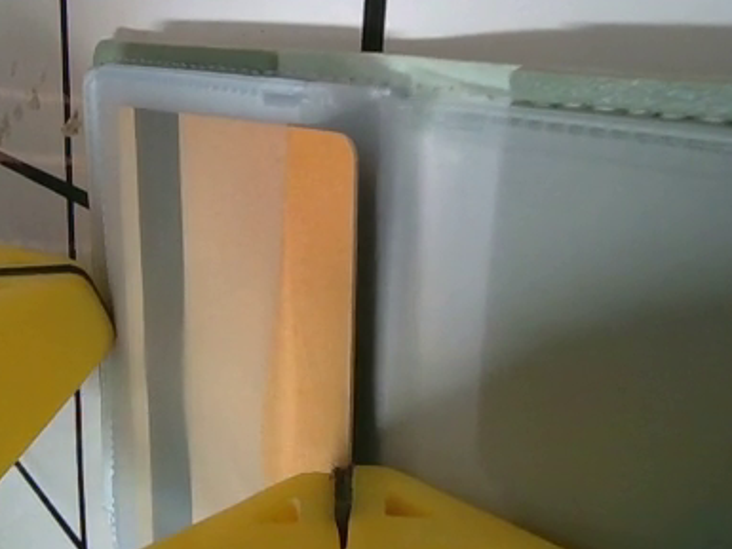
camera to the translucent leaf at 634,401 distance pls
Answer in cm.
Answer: About 6.7 centimetres.
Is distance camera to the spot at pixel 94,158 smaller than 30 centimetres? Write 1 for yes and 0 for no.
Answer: 1
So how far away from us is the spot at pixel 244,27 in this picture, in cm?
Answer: About 11.2 centimetres.
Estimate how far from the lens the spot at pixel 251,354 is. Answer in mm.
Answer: About 106 millimetres.
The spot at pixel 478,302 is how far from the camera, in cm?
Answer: About 7.6 centimetres.
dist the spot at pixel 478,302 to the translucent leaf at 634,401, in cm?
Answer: About 1.7 centimetres.
